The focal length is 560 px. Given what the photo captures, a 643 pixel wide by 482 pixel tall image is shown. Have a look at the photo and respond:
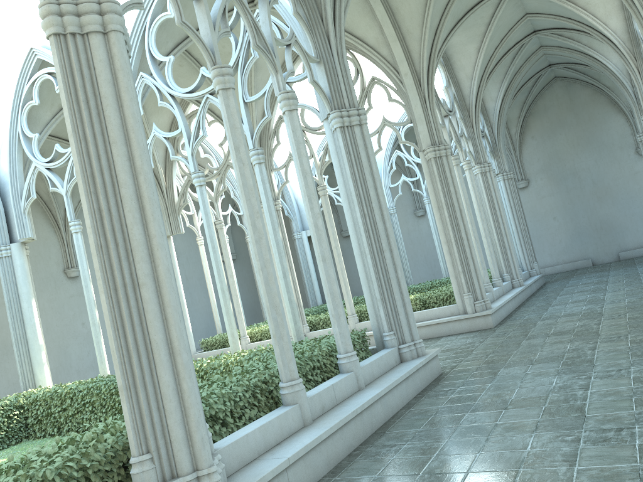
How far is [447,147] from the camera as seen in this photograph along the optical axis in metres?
12.2

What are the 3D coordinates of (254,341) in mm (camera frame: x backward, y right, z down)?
(-15383, -1847, 2784)

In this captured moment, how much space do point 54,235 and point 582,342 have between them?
1608cm

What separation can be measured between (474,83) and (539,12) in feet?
8.34

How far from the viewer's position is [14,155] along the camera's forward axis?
11.9 m

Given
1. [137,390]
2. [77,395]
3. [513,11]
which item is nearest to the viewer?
[137,390]

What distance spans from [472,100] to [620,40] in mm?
3936

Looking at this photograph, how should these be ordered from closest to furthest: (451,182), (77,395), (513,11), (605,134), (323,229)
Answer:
(323,229)
(77,395)
(451,182)
(513,11)
(605,134)

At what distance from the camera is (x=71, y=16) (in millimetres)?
4040

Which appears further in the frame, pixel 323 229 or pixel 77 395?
pixel 77 395

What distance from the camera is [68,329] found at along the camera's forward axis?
58.1ft

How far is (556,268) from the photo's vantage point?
22900 millimetres

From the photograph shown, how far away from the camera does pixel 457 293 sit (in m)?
12.2

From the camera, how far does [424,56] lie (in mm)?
12005

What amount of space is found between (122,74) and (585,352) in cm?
653

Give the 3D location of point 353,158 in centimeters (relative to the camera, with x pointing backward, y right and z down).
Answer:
(-805, 47, -119)

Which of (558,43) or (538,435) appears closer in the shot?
(538,435)

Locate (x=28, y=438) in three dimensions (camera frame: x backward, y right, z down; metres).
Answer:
(-10.50, -5.52, 3.72)

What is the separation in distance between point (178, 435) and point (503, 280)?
1369 centimetres

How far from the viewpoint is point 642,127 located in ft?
56.9

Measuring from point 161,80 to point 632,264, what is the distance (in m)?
16.5

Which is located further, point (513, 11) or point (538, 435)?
point (513, 11)

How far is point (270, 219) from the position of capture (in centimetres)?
897
